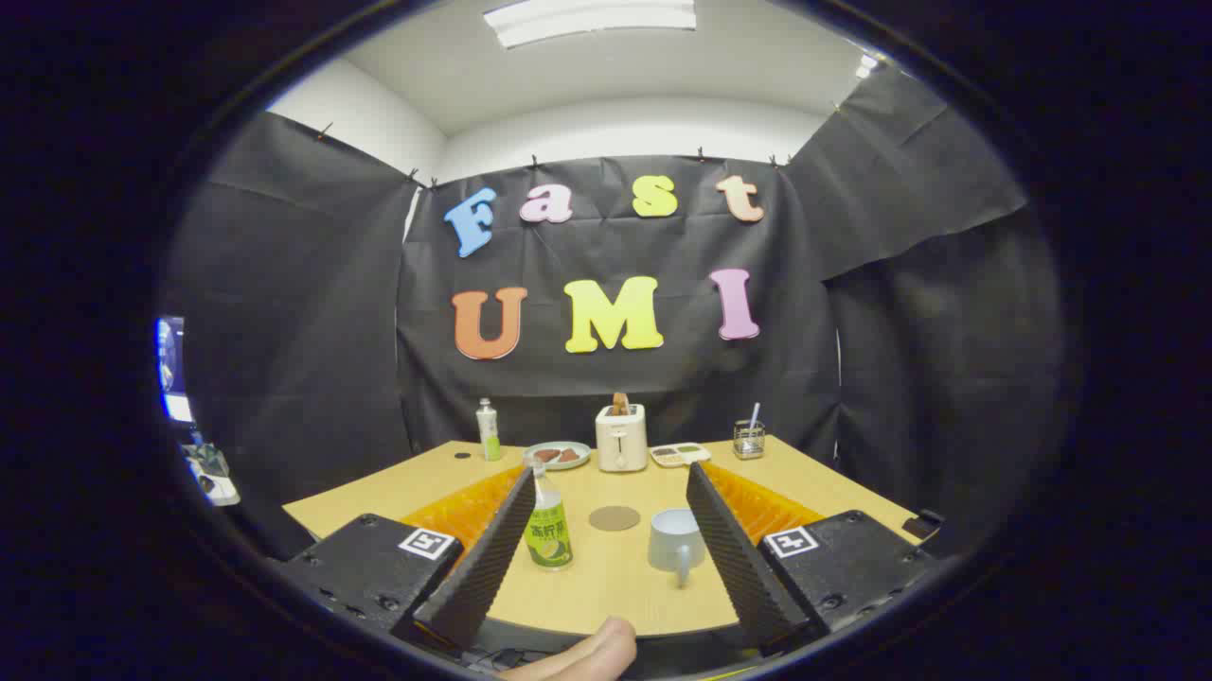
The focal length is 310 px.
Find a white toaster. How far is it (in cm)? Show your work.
Location: (621, 437)
Opposite edges: (596, 439), (646, 436)
Span in pixels = √((646 − 596)² + (439 − 436)²) = 50 px
Real span ≈ 11.9 cm
Depth = focal length × real span ÷ span in pixels = 310 × 11.9 ÷ 50 = 73.8 cm
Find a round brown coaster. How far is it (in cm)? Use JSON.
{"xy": [614, 517], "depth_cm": 46.2}
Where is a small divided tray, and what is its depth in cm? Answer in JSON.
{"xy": [679, 455], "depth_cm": 76.6}
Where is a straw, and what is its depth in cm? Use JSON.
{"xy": [755, 414], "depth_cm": 76.9}
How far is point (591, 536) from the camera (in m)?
0.397
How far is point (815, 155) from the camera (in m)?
0.836
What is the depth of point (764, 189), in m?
1.104
